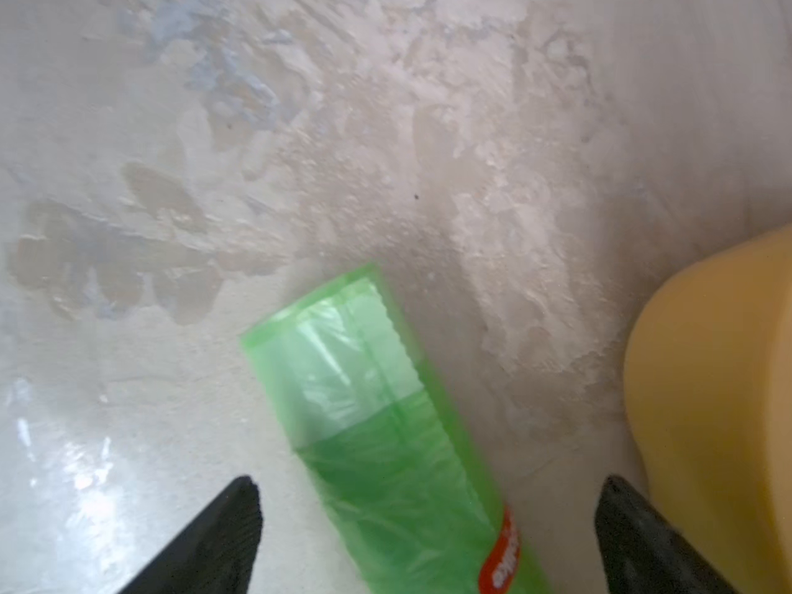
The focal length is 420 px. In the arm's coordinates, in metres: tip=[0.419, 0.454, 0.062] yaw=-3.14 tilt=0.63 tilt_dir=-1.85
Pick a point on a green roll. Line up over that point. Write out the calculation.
Green roll: pixel (387, 453)
Going straight down, the gripper lands at: (420, 493)
Gap right in the picture ≈ -0.009 m
Gap up in the picture ≈ 0.010 m
Picture right, in the arm's axes = (cos(yaw), sin(yaw)) = (cos(-3.14), sin(-3.14)) = (-1.000, -0.002)
Picture up, in the arm's axes = (-sin(yaw), cos(yaw)) = (0.002, -1.000)
Move = gap right · picture right + gap up · picture up = -0.009 · (-1.000, -0.002) + 0.010 · (0.002, -1.000) = (0.009, -0.010) m
Goal = tip + move = (0.419, 0.454) + (0.009, -0.010) = (0.428, 0.444) m
Distance to move = √(0.009² + (-0.010)²) = 0.013 m
Lined up before the move (within 0.02 m)? 0.013 < 0.02, so yes
